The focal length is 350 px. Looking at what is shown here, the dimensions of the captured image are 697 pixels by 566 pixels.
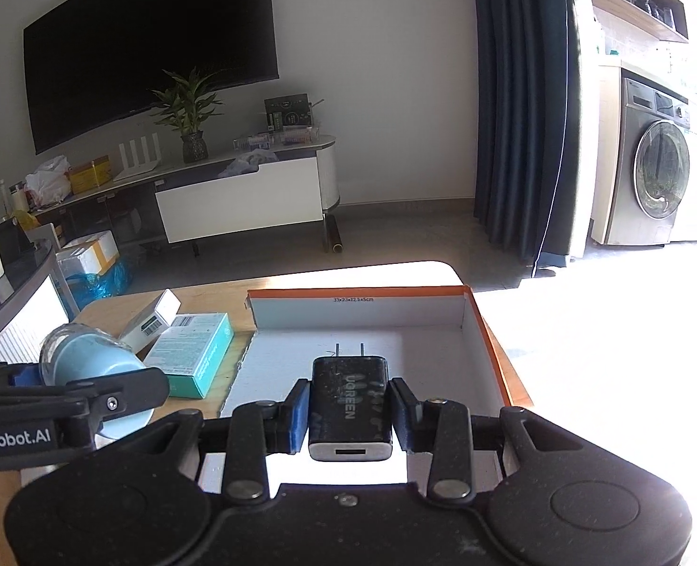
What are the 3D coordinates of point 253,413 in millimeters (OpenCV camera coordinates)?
(-25, 34, 86)

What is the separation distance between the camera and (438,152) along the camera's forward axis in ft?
4.915

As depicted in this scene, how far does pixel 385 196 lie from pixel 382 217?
10.3cm

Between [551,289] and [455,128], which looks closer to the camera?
[551,289]

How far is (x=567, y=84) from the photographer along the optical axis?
2.690 ft

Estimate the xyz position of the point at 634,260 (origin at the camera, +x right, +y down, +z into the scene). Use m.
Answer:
(1.274, -0.124, 1.200)

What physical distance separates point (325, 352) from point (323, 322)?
0.039 m

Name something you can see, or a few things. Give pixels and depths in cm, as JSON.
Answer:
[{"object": "black UGREEN charger", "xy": [349, 400], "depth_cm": 11.3}, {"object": "box", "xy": [454, 353], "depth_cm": 30.7}]

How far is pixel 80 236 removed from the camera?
4.022ft

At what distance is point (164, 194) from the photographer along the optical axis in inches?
42.38

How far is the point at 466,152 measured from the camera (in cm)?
149.0

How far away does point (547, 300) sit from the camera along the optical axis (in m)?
1.005

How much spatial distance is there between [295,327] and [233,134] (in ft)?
4.334

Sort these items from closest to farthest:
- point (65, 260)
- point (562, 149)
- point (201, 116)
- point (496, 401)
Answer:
point (496, 401), point (562, 149), point (65, 260), point (201, 116)

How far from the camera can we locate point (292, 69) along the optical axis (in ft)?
4.193

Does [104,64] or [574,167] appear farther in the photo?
[104,64]

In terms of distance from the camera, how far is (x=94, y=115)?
1.199m

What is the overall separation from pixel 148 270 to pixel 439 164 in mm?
1392
